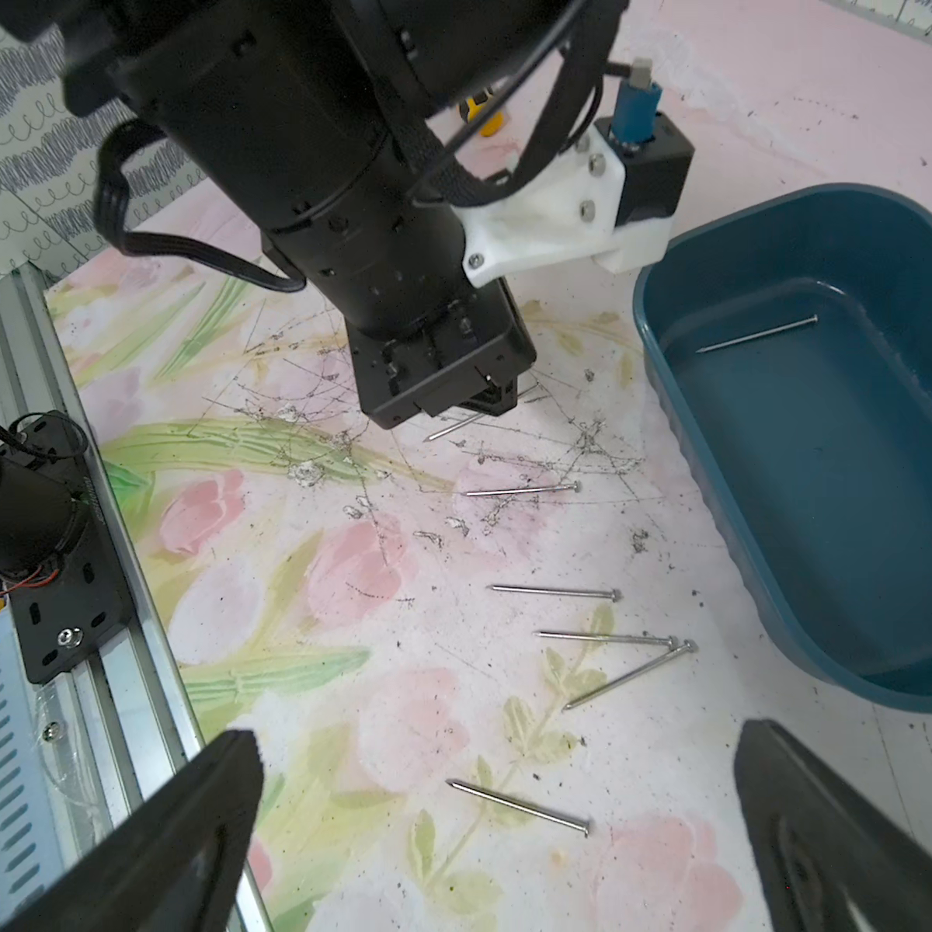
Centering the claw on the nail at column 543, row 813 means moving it 2.4 cm right and 17.8 cm down.
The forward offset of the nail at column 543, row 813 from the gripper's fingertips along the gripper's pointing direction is 9.7 cm.
